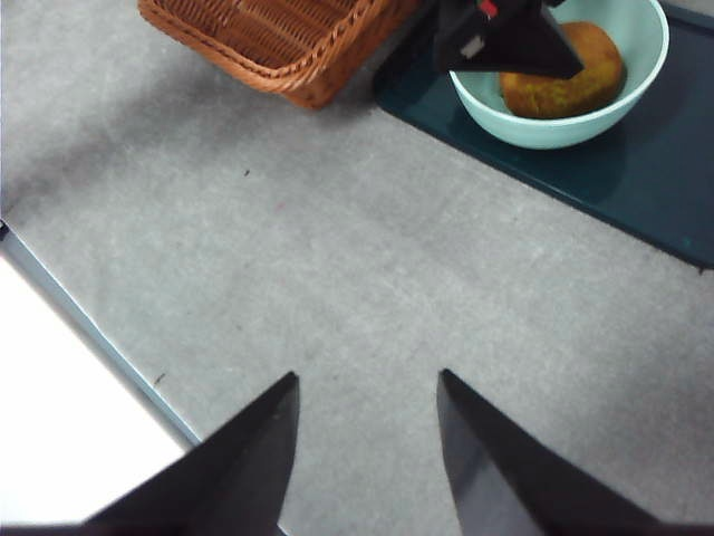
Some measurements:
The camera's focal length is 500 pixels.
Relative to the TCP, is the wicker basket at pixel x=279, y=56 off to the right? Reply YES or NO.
NO
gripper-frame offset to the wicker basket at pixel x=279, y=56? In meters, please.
left: 0.070 m, up: 0.083 m, forward: 0.338 m
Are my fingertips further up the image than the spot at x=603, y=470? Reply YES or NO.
YES
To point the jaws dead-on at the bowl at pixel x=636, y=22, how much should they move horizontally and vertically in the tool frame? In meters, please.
right: 0.158 m, up: 0.098 m
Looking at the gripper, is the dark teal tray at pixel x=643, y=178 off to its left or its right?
right
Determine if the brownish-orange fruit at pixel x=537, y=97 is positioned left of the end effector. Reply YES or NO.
NO
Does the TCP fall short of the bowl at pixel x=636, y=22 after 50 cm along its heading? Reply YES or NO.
NO
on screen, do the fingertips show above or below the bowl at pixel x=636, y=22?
below
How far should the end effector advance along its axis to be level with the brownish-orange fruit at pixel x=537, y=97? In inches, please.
about 8.3 in
